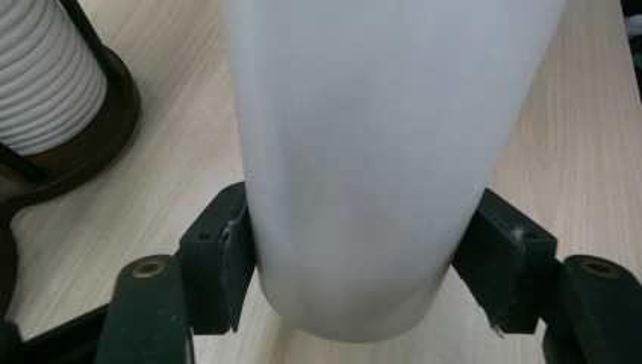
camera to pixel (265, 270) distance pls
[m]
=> 0.085 m
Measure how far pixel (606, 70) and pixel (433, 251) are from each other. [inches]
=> 10.8 in
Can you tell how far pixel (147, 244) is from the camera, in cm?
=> 15.5 cm
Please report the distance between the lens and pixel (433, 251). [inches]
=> 2.8 in
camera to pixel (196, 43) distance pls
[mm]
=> 214 mm
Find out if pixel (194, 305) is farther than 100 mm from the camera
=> nope
